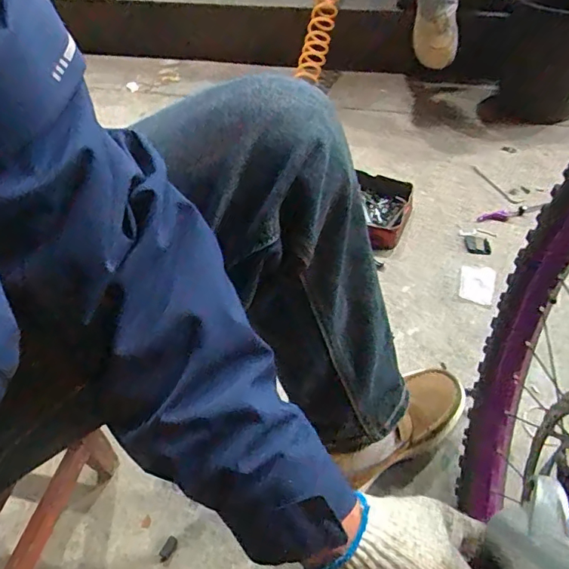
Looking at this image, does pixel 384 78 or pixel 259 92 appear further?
pixel 384 78

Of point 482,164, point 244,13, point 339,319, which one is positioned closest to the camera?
point 339,319

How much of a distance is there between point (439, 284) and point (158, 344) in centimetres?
65.7

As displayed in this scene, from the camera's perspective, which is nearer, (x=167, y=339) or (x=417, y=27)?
(x=167, y=339)

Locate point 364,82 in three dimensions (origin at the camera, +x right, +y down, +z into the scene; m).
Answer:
(0.215, -0.545, 1.292)

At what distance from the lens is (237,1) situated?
1394mm

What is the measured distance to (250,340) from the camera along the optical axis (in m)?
0.317

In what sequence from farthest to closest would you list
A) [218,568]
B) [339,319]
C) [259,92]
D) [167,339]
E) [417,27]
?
1. [417,27]
2. [218,568]
3. [339,319]
4. [259,92]
5. [167,339]

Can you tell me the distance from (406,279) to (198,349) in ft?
2.045

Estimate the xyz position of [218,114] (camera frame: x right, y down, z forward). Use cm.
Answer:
(-4.6, -11.8, 33.2)

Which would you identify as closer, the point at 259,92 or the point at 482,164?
the point at 259,92

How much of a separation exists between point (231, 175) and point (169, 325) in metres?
0.116

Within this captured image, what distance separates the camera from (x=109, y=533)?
0.635 meters

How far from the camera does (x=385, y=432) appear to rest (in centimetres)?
53.6

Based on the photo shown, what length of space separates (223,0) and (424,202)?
93.1 cm

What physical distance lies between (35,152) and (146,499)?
1.845 ft

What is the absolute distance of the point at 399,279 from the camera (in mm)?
856

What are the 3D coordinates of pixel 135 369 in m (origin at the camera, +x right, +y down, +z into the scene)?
(-0.092, 0.053, 0.297)

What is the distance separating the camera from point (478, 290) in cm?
83.1

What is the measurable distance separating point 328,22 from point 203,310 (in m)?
1.234

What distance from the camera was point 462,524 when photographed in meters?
0.345

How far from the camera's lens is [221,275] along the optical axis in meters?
0.313

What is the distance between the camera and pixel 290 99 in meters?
0.333
